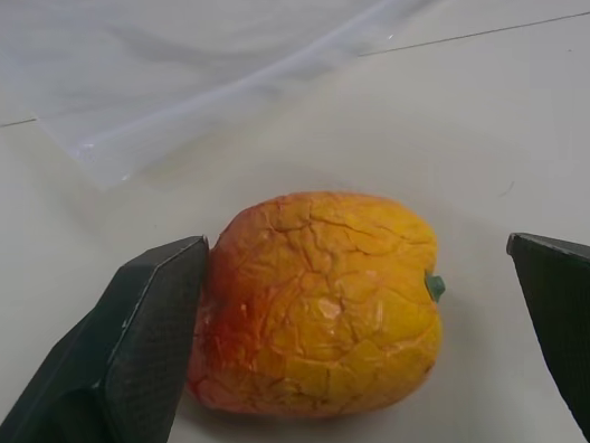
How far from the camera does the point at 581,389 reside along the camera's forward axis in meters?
0.073

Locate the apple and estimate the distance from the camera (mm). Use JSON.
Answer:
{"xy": [321, 304], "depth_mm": 80}

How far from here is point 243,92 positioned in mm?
156

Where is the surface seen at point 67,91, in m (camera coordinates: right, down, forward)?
(-0.079, -0.046, 0.155)

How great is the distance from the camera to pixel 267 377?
3.14 inches

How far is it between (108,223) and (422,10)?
151 mm

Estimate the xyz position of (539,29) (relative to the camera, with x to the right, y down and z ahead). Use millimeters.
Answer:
(100, -79, 176)

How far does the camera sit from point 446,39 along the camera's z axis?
17.4 centimetres

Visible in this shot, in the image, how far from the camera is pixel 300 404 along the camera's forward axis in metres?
0.080

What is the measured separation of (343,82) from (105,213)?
93 millimetres

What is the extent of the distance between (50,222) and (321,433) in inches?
3.75

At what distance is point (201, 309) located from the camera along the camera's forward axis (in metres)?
0.091

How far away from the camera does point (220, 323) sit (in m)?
0.086

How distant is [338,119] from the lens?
151 millimetres

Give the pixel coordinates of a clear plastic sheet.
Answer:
(231, 39)

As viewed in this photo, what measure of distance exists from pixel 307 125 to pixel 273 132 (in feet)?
0.040

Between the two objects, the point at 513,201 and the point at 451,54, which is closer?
the point at 513,201

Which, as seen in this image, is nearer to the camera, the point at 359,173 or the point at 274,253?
the point at 274,253

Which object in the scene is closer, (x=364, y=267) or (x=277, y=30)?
(x=364, y=267)
